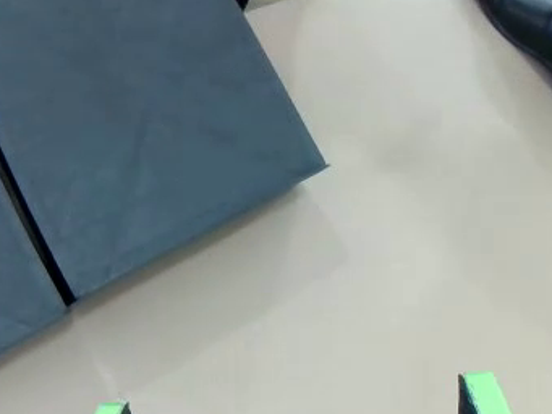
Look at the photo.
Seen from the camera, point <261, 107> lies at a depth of 44.8 cm.
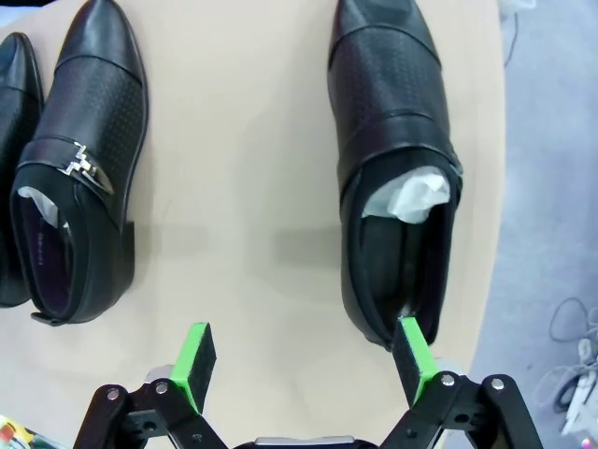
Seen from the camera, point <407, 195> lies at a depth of 17.7 cm.
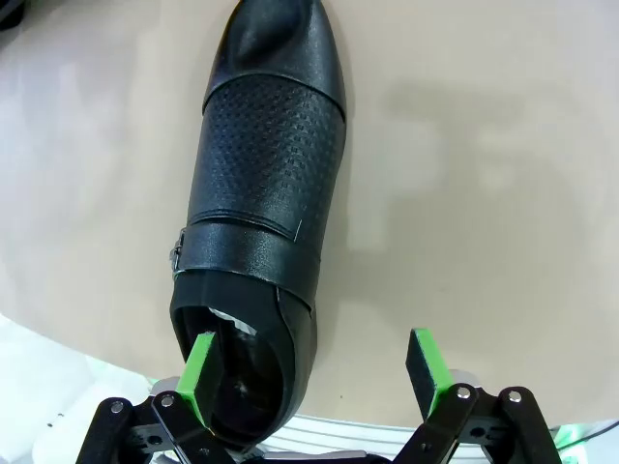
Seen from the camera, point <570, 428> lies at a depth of 34.4 cm.
